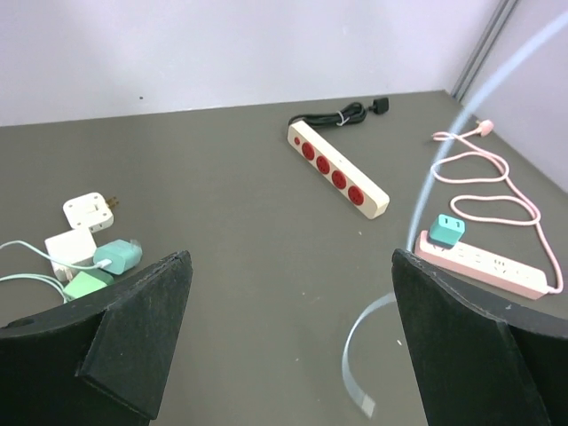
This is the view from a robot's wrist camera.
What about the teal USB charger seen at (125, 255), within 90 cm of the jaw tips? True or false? true
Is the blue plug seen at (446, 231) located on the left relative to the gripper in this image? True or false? false
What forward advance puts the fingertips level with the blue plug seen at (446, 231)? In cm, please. 23.7 cm
